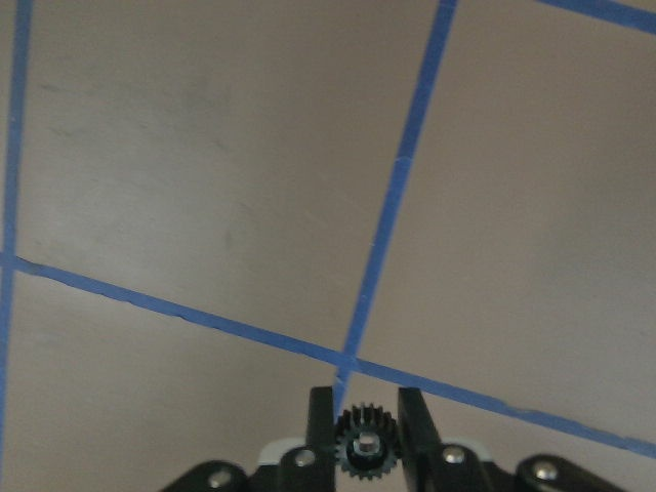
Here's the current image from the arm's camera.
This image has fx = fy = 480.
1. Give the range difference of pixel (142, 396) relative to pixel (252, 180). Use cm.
4.7
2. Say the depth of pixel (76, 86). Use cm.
28.9
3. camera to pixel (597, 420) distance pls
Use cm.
30.9
